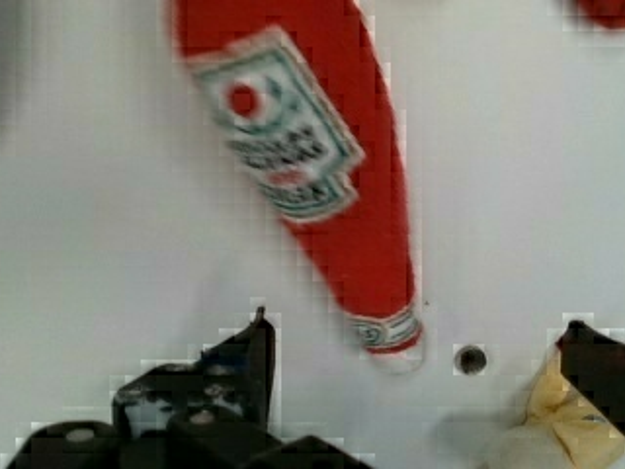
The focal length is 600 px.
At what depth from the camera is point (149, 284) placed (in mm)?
263

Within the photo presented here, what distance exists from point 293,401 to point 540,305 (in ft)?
0.369

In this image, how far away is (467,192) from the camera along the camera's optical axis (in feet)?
0.859

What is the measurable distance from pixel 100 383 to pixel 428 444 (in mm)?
144

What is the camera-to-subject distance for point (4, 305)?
0.264 metres

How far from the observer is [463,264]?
26.1cm

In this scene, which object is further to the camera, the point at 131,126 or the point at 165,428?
the point at 131,126

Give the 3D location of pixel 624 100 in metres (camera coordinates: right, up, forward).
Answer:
(0.132, 0.057, 0.260)

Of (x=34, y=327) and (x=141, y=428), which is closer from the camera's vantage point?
(x=141, y=428)

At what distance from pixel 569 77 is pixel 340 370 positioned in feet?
0.522

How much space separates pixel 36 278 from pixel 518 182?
0.700 feet

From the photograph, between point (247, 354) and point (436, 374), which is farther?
point (436, 374)

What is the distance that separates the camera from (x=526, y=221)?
0.260 metres

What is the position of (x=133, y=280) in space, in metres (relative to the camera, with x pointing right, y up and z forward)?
(-0.078, -0.020, 0.262)

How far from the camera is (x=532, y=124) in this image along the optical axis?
261 millimetres

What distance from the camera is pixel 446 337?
10.26 inches

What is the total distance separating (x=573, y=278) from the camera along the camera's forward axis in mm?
257

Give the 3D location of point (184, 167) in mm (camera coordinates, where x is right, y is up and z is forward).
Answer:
(-55, 29, 257)

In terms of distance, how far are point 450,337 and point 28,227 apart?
0.617ft

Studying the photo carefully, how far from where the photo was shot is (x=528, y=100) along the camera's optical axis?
0.260 meters

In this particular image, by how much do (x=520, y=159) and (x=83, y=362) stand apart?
0.210m
